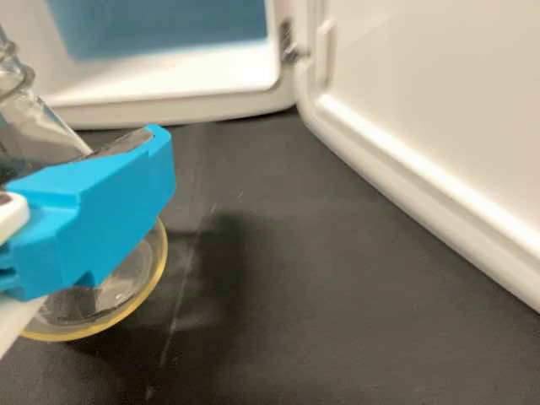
Pixel [478, 284] is how far from the camera?
About 19.3 cm
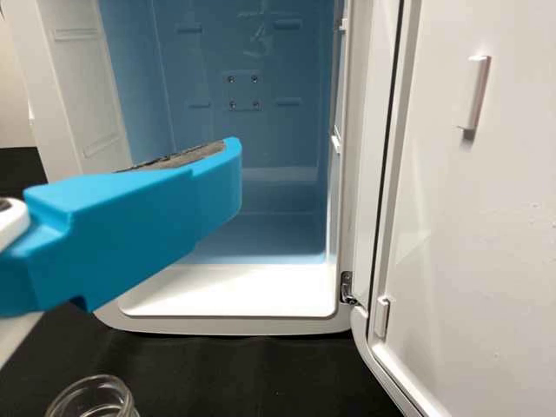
Pixel [248, 333] is how far from the camera?
About 38.6 cm
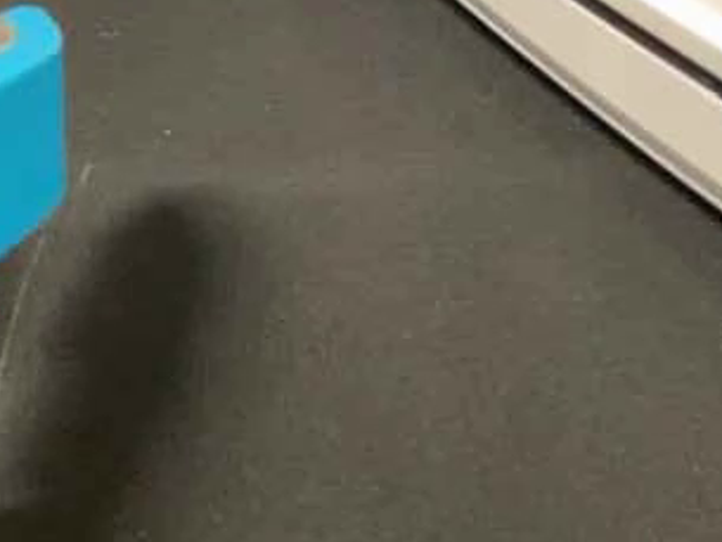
Pixel [611, 8] is how far from the camera?
About 23.2 cm
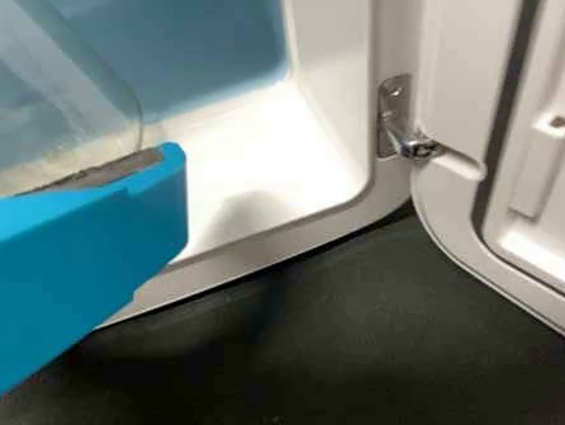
Pixel [564, 390] is how far from the camera?
About 17.8 cm
